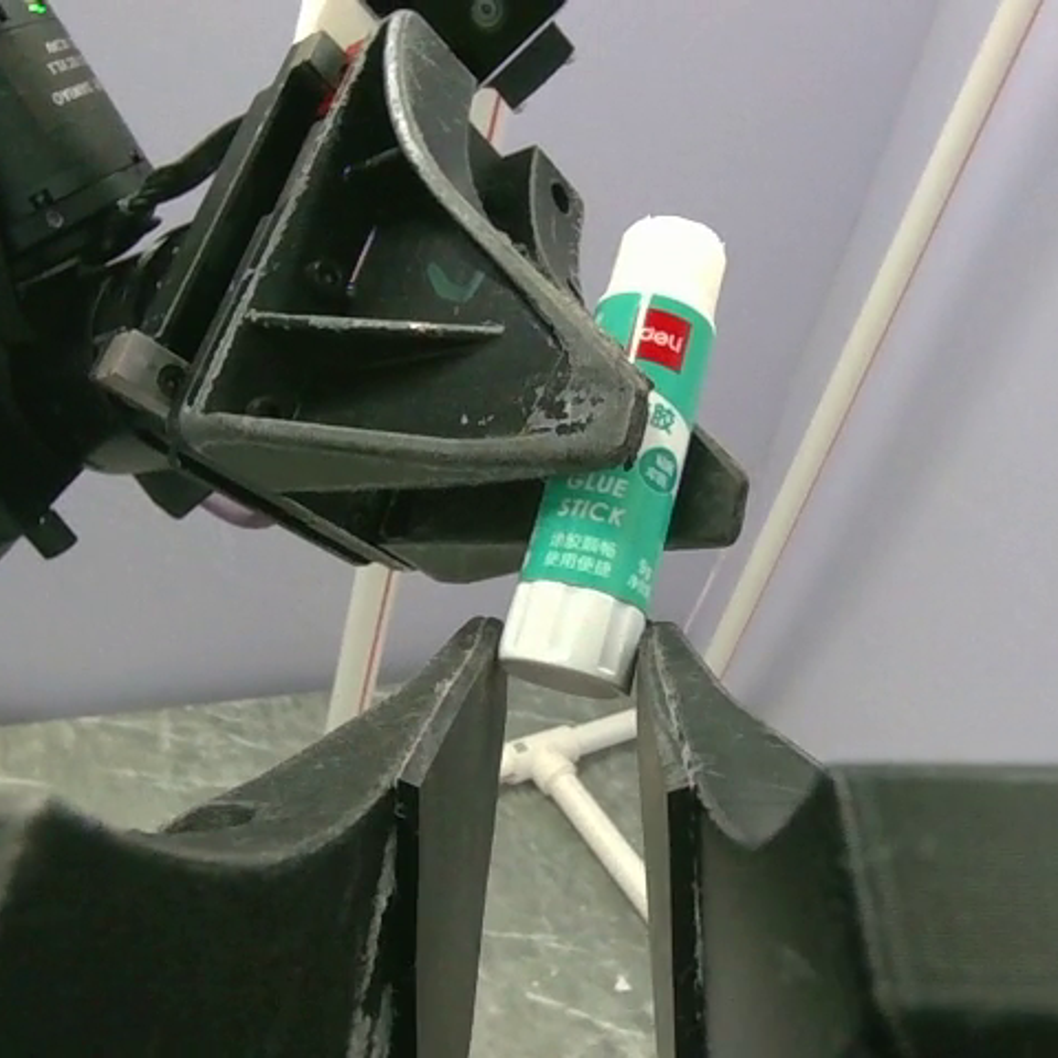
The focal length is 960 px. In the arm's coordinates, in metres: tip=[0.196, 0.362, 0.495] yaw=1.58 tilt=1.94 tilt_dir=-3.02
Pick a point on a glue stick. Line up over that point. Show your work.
Glue stick: at (600, 536)
Spot straight below the gripper: (573, 644)
Gap right in the picture ~ -0.002 m
Gap up in the picture ~ -0.006 m (measured in the arm's xy plane; from this camera angle, the point appears above the landing spot)
Picture right, in the arm's axes = (cos(yaw), sin(yaw)) = (cos(1.58), sin(1.58)) = (-0.009, 1.000)
Picture up, in the arm's axes = (-sin(yaw), cos(yaw)) = (-1.000, -0.009)
Move = gap right * picture right + gap up * picture up = -0.002 * (-0.009, 1.000) + (-0.006) * (-1.000, -0.009) = (0.006, -0.002) m
Goal = tip + move = (0.196, 0.362) + (0.006, -0.002) = (0.202, 0.360) m
Distance to move = sqrt(0.006**2 + (-0.002)**2) = 0.006 m
Already lined up (within 0.02 m)? 0.006 < 0.02, so yes
